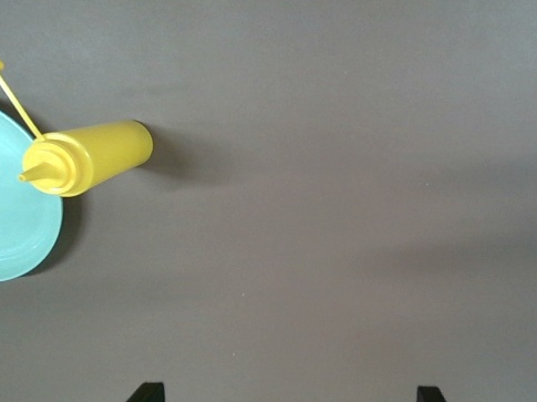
The lateral offset of the mint green plate at pixel column 13, row 220 from the gripper fingertips is 13 inches to the left.
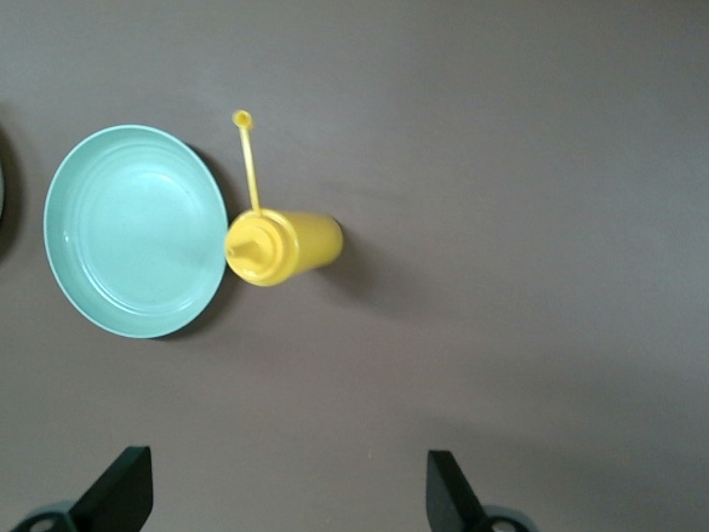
The lateral offset of the mint green plate at pixel column 133, row 213 from the gripper fingertips is 7 inches to the left.
